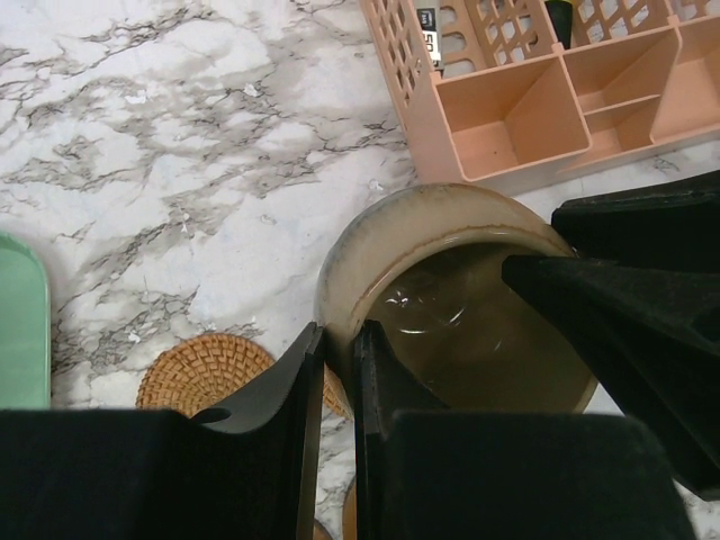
Find how much deeper pixel (505, 236) is than pixel (689, 323) in this image.
=> Looks like 42 millimeters.
Tell me which of pixel (525, 281) and pixel (482, 60) sits nearer to the lens.
=> That would be pixel (525, 281).
depth check: pixel (585, 338) beyond pixel (48, 77)?
=> No
Give the 3D distance separating pixel (280, 143) and pixel (482, 60).
=> approx 175 millimeters
what's the real distance pixel (505, 236) to pixel (585, 338)
=> roughly 41 millimeters
What's the depth to pixel (280, 143)?
=> Approximately 337 millimeters.
need distance pixel (48, 77) to pixel (525, 281)
=> Looks like 379 millimeters.
